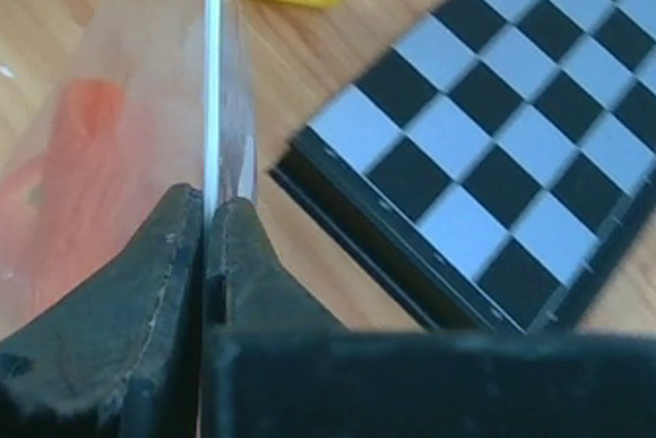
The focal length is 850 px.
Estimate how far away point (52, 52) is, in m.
0.432
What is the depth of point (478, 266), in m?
0.394
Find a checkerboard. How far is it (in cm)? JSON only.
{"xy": [486, 164], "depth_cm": 42.3}
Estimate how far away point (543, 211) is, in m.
0.419
